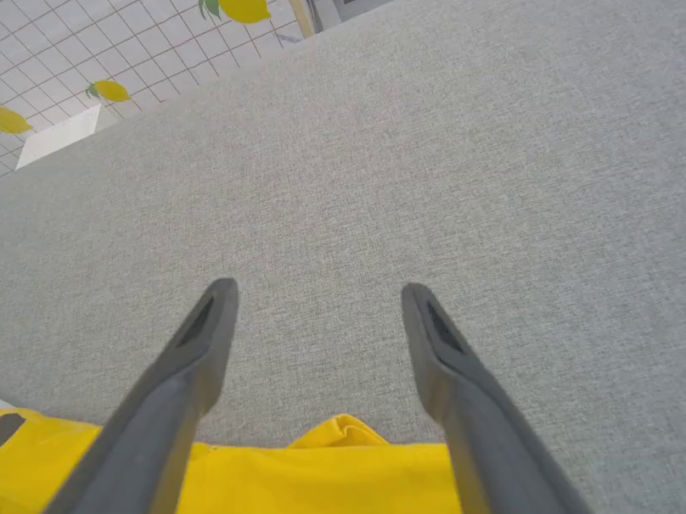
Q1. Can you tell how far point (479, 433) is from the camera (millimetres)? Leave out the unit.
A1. 73

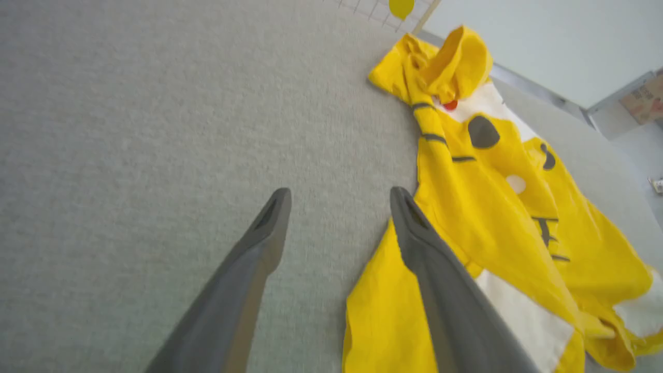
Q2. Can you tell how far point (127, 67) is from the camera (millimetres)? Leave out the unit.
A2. 156

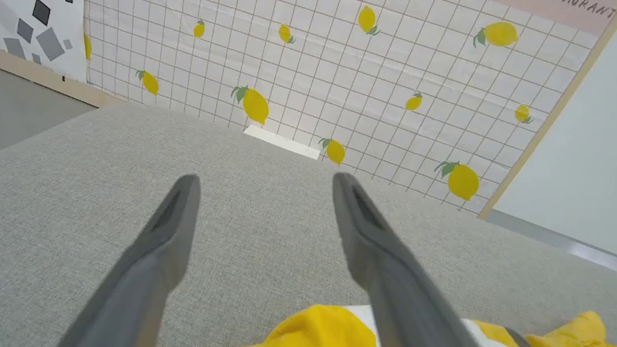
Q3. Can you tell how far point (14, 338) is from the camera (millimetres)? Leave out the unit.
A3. 161

